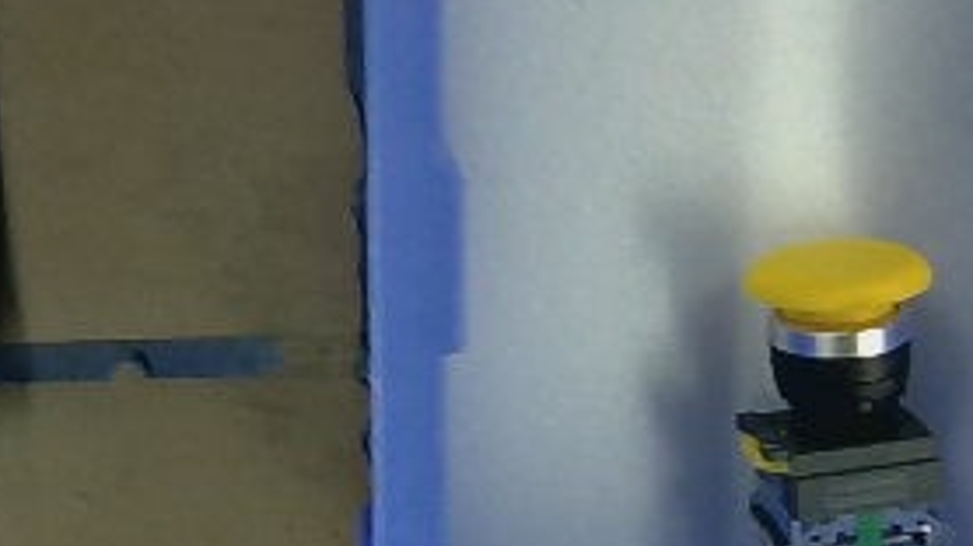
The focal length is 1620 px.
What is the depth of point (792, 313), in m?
0.343
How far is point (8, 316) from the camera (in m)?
0.392
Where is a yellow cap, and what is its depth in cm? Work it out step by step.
Location: (834, 281)
Endpoints: (747, 283), (929, 283)
Size in pixels = 929 − 747 = 182 px
Physical size ≈ 3.7 cm
Depth = focal length × physical size ÷ size in pixels = 1620 × 3.7 ÷ 182 = 32.9 cm
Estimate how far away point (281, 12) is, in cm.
37.8
